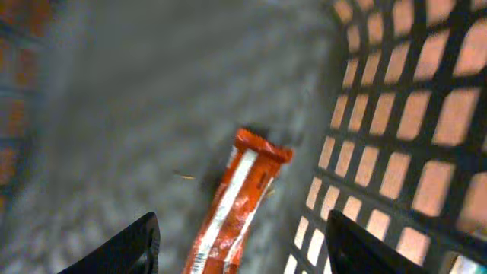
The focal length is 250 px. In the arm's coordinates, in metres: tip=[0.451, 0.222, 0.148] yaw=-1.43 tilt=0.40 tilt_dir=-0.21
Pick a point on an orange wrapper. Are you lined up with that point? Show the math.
Orange wrapper: at (257, 158)
Spot straight below the gripper: (223, 163)
Error right in the picture ≈ 0.030 m
Error up in the picture ≈ 0.006 m
Picture right, in the arm's axes = (cos(yaw), sin(yaw)) = (cos(-1.43), sin(-1.43)) = (0.140, -0.990)
Picture up, in the arm's axes = (-sin(yaw), cos(yaw)) = (0.990, 0.140)
Move = error right * picture right + error up * picture up = 0.030 * (0.140, -0.990) + 0.006 * (0.990, 0.140) = (0.010, -0.029) m
Goal = tip + move = (0.451, 0.222) + (0.010, -0.029) = (0.461, 0.193) m
Distance to move = sqrt(0.010^2 + (-0.029)^2) = 0.031 m
Lined up (within 0.02 m)? 0.031 >= 0.02, so no
